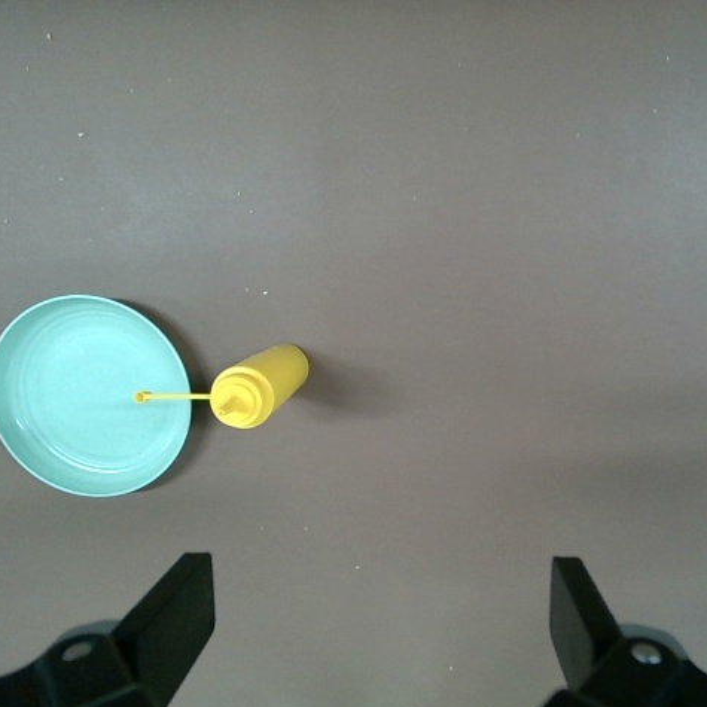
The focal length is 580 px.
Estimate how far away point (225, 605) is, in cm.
60.7
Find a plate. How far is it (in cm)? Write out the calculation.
Position in the image: (70, 363)
Opposite edges: (88, 296), (88, 494)
Size in pixels = 494 - 296 = 198 px
Real size ≈ 19.6 cm
Depth = focal length · real size / size in pixels = 580 · 19.6 / 198 = 57.4 cm
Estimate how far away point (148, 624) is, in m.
0.12
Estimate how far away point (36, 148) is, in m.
0.54
